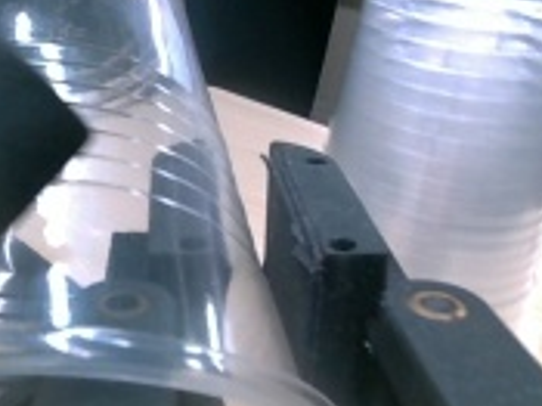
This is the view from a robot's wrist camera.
In the comparison between the spot at pixel (379,17) and the spot at pixel (404,379), the closer to the camera is the spot at pixel (404,379).
The spot at pixel (512,311) appears at a camera distance of eighteen centimetres.
Seen from the camera, of the spot at pixel (397,342) and the spot at pixel (416,106) the further one is the spot at pixel (416,106).
The vector from the spot at pixel (512,311) to the spot at pixel (404,379) has a length of twelve centimetres.
Of the pair the spot at pixel (342,106) and the spot at pixel (478,1), the one farther out is the spot at pixel (342,106).
Straight-line distance, the spot at pixel (478,1) to the spot at pixel (416,106): three centimetres.
